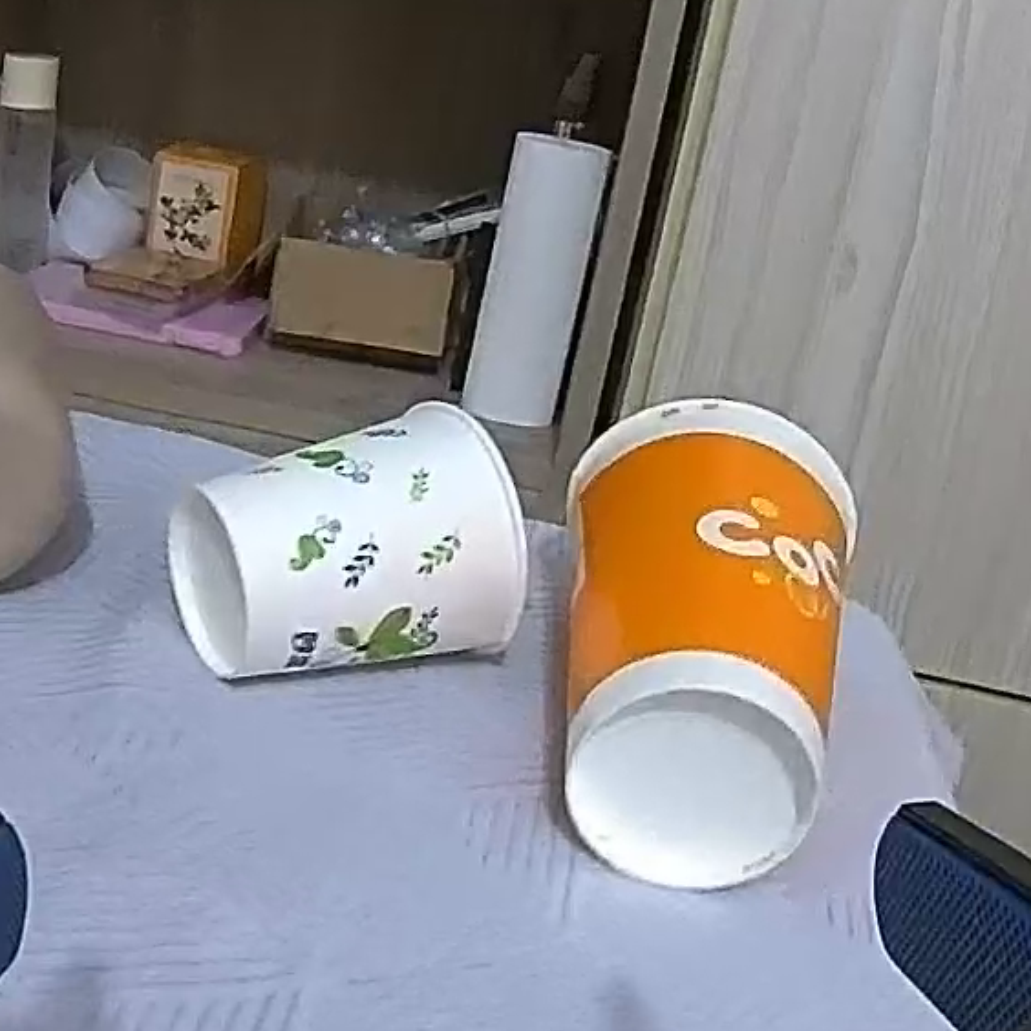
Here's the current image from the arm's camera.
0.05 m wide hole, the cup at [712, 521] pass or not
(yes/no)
no
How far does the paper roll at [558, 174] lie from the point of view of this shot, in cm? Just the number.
80.6
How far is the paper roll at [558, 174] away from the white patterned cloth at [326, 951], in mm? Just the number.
616
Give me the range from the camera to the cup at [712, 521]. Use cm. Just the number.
35.5
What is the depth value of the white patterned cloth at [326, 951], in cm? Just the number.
27.5
